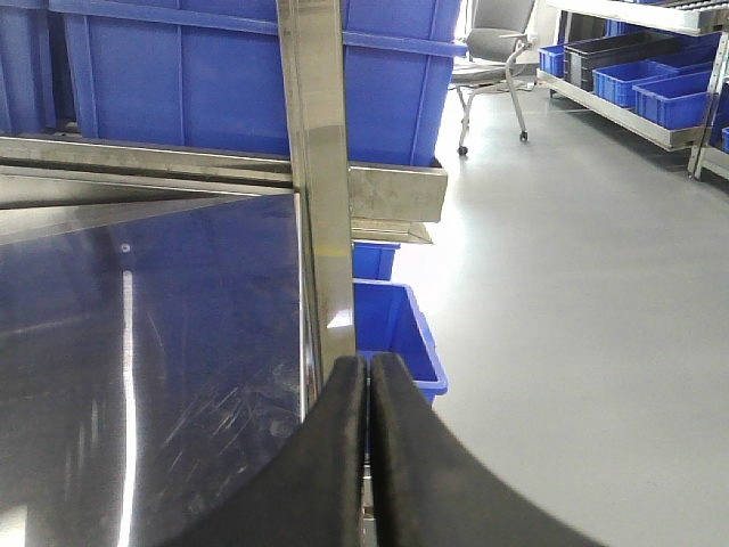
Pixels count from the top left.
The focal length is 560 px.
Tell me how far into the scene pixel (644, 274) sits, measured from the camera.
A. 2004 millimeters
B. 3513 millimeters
A
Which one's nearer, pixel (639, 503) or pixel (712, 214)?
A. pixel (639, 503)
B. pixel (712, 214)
A
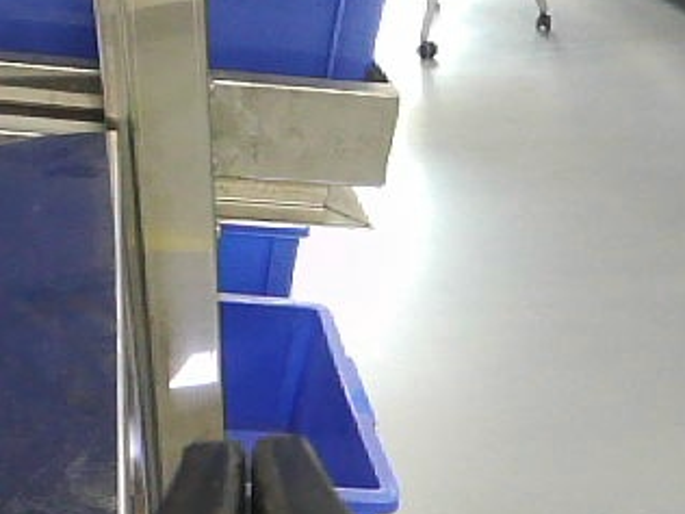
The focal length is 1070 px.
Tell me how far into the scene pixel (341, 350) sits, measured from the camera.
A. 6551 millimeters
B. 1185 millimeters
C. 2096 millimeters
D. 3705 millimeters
B
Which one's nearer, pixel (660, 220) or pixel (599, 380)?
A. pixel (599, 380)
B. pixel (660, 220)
A
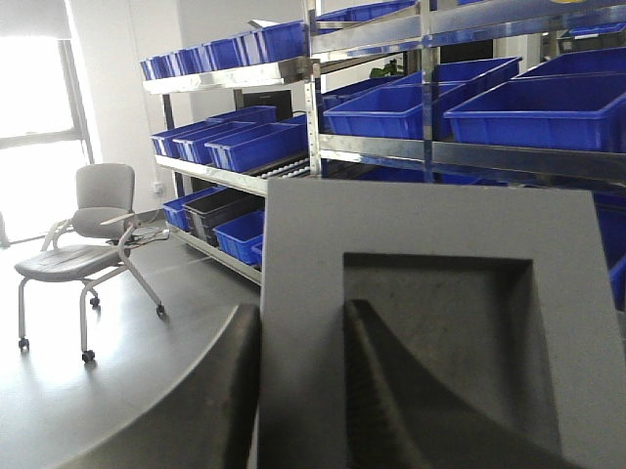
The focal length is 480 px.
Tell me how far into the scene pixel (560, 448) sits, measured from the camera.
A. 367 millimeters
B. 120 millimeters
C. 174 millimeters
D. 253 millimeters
B
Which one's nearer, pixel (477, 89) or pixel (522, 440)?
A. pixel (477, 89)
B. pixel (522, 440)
B
